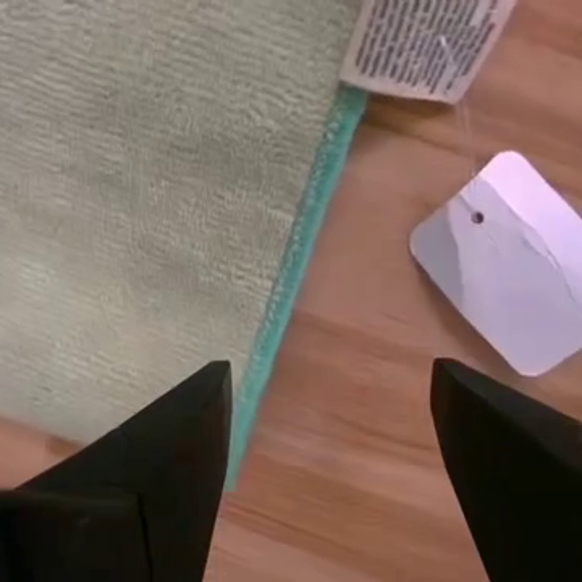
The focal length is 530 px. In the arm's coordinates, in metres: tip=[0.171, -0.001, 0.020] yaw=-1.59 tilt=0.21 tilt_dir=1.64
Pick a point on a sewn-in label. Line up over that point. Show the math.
Sewn-in label: at (424, 41)
Where the gripper would land: (353, 315)
Error right in the picture ≈ 0.013 m
Error up in the picture ≈ 0.066 m
Picture right, in the arm's axes = (cos(yaw), sin(yaw)) = (cos(-1.59), sin(-1.59)) = (-0.019, -1.000)
Picture up, in the arm's axes = (-sin(yaw), cos(yaw)) = (1.000, -0.019)
Move = error right · picture right + error up · picture up = 0.013 · (-0.019, -1.000) + 0.066 · (1.000, -0.019) = (0.066, -0.014) m
Target = tip + move = (0.171, -0.001) + (0.066, -0.014) = (0.237, -0.015) m
Length of the move = √(0.066² + (-0.014)²) = 0.067 m
Lined up to begin with (within 0.02 m)? 0.067 ≥ 0.02, so no
